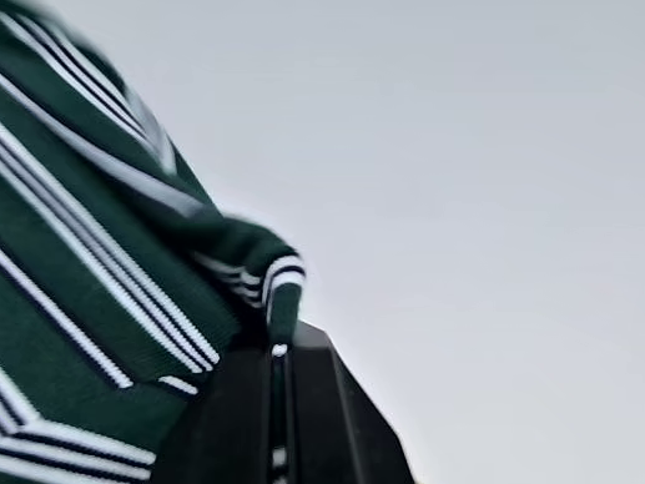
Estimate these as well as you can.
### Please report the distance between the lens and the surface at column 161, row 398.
8.0 cm

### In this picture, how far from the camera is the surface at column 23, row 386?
7.3 cm

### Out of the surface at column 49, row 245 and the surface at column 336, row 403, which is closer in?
the surface at column 336, row 403

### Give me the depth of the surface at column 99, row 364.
8.0 cm

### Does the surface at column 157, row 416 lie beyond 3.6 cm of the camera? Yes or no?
yes

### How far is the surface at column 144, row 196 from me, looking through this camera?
9.7 cm

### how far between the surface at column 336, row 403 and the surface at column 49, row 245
7.9 cm

